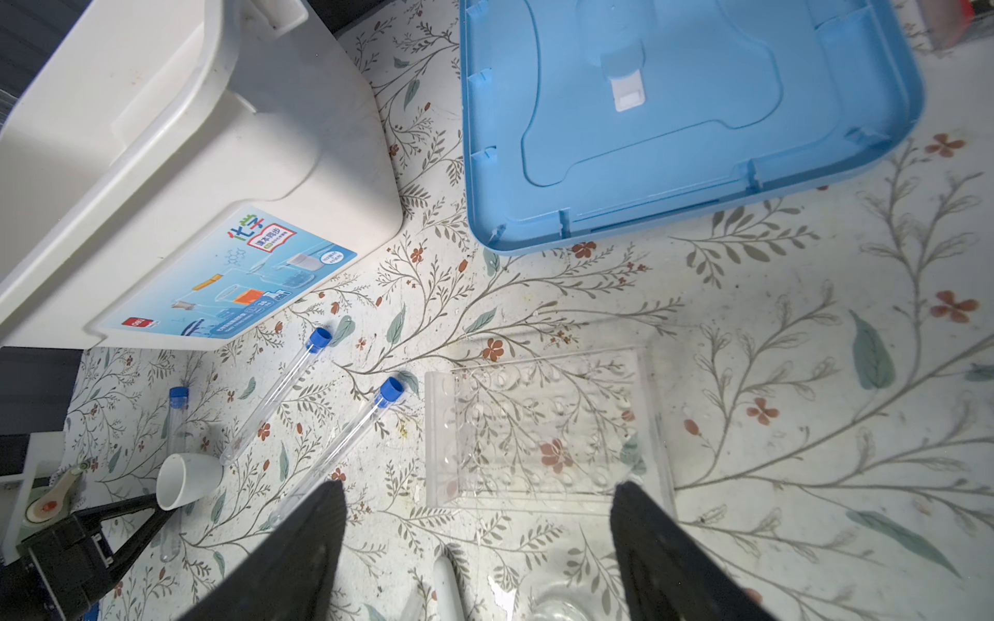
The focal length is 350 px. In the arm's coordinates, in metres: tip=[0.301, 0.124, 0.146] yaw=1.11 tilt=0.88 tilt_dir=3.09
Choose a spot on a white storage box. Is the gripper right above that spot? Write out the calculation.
White storage box: pixel (198, 184)
Where the gripper would land: (571, 457)
Error right in the image ≈ -0.164 m
Error up in the image ≈ 0.136 m
Image right, in the arm's axes = (cos(yaw), sin(yaw)) = (cos(1.11), sin(1.11)) = (0.445, 0.896)
Image up, in the arm's axes = (-sin(yaw), cos(yaw)) = (-0.896, 0.445)
Move = error right × image right + error up × image up = -0.164 × (0.445, 0.896) + 0.136 × (-0.896, 0.445) = (-0.195, -0.086) m
Goal = tip + move = (0.301, 0.124) + (-0.195, -0.086) = (0.106, 0.038) m
Length of the move = √((-0.195)² + (-0.086)²) = 0.213 m
Lined up (within 0.02 m)? 0.213 ≥ 0.02, so no
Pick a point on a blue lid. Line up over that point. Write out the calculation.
Blue lid: pixel (643, 113)
Where the gripper would land: (571, 457)
Error right in the image ≈ 0.068 m
Error up in the image ≈ 0.203 m
Image right, in the arm's axes = (cos(yaw), sin(yaw)) = (cos(1.11), sin(1.11)) = (0.445, 0.896)
Image up, in the arm's axes = (-sin(yaw), cos(yaw)) = (-0.896, 0.445)
Move = error right × image right + error up × image up = 0.068 × (0.445, 0.896) + 0.203 × (-0.896, 0.445) = (-0.152, 0.151) m
Goal = tip + move = (0.301, 0.124) + (-0.152, 0.151) = (0.149, 0.275) m
Length of the move = √((-0.152)² + 0.151²) = 0.214 m
Lined up to begin with (within 0.02 m)? 0.214 ≥ 0.02, so no
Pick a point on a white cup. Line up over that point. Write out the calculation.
White cup: pixel (191, 473)
Where the gripper would land: (571, 457)
Error right in the image ≈ -0.334 m
Error up in the image ≈ -0.021 m
Image right, in the arm's axes = (cos(yaw), sin(yaw)) = (cos(1.11), sin(1.11)) = (0.445, 0.896)
Image up, in the arm's axes = (-sin(yaw), cos(yaw)) = (-0.896, 0.445)
Move = error right × image right + error up × image up = -0.334 × (0.445, 0.896) + (-0.021) × (-0.896, 0.445) = (-0.130, -0.309) m
Goal = tip + move = (0.301, 0.124) + (-0.130, -0.309) = (0.171, -0.185) m
Length of the move = √((-0.130)² + (-0.309)²) = 0.335 m
Lined up to begin with (within 0.02 m)? 0.335 ≥ 0.02, so no
